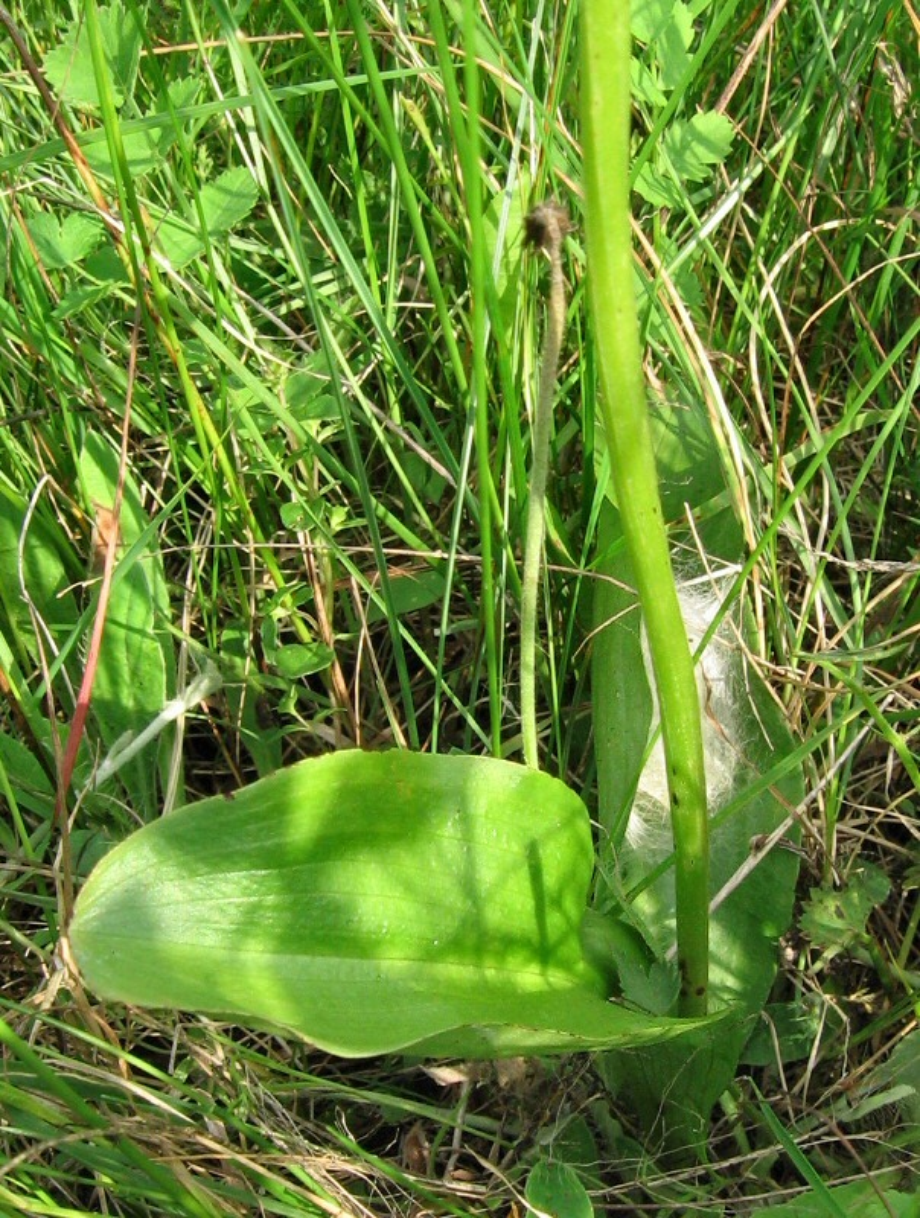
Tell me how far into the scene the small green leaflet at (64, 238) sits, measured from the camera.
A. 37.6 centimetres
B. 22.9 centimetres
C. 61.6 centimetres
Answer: A
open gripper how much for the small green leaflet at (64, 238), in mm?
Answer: 10 millimetres
